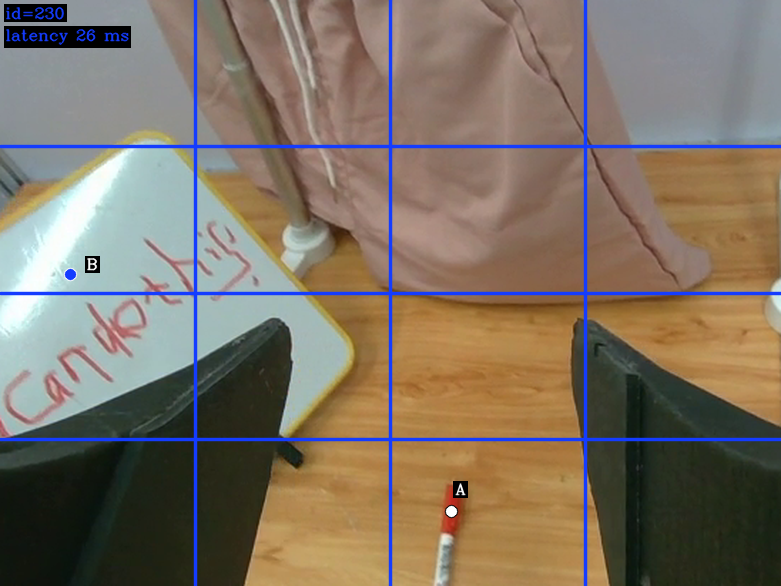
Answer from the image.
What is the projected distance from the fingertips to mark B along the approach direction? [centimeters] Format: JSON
{"estimate_cm": 20.9}
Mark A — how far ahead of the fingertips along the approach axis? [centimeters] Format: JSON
{"estimate_cm": 8.0}
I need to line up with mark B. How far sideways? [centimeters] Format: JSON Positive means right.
{"right_cm": -29.1}
